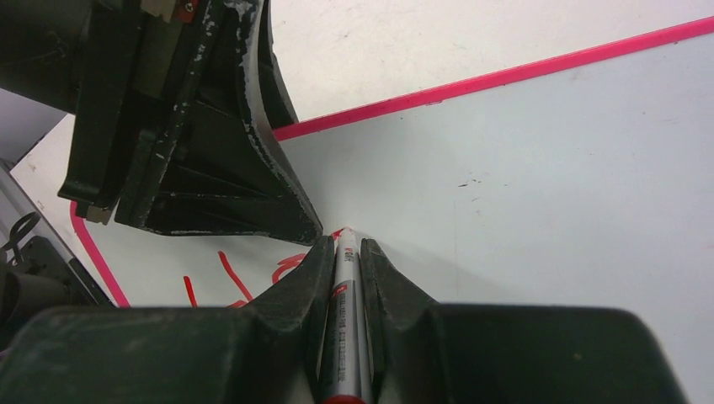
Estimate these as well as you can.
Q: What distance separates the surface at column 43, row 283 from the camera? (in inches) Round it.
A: roughly 15 in
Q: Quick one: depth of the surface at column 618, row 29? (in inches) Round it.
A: roughly 15 in
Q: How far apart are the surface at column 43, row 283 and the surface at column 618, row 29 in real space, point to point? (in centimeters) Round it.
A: roughly 66 cm
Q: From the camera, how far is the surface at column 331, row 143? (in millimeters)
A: roughly 168 mm
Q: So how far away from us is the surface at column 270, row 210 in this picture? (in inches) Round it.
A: roughly 6 in
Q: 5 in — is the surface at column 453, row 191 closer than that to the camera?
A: no
